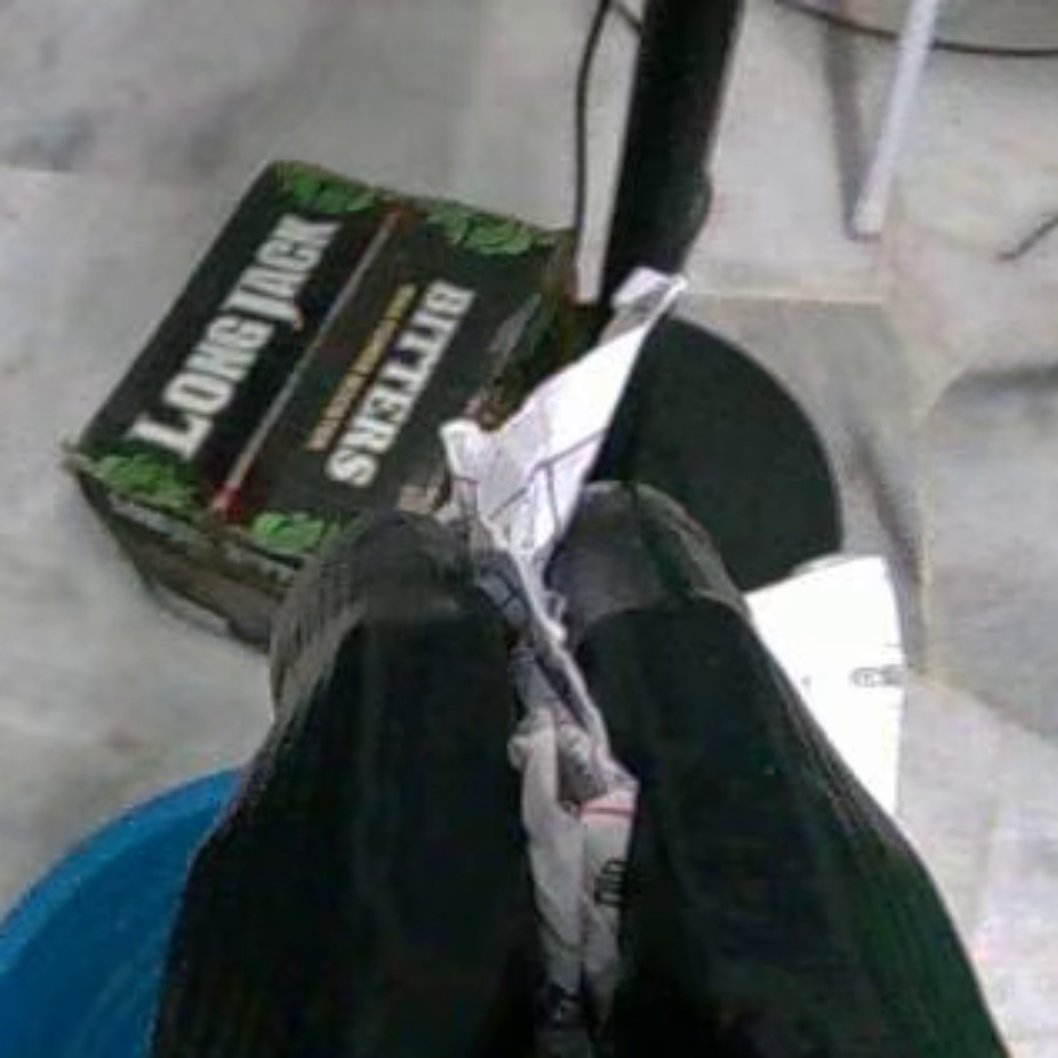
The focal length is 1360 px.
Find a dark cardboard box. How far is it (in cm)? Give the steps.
Position in the image: (352, 315)
Edge pixels: (181, 592), (449, 201)
Span in the image = sqrt((449 - 181)^2 + (592 - 201)^2) = 474 px
Physical span: about 24.7 cm
Distance = focal length * physical span / span in the image = 1360 * 24.7 / 474 = 70.9 cm
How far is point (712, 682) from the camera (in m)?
0.068
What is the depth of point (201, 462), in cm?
64.9
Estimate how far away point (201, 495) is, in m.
0.639
